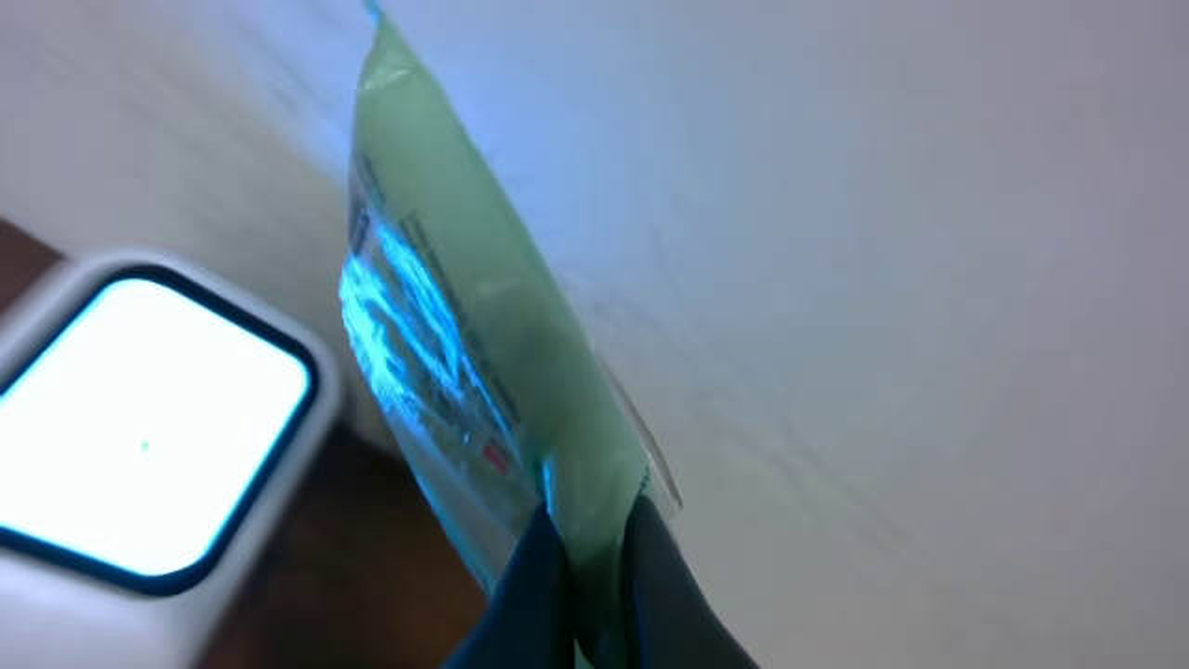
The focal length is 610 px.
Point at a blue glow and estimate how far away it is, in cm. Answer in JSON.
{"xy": [145, 411], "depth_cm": 17.8}
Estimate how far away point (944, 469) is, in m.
0.283
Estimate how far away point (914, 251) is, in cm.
22.0
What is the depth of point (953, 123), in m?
0.194
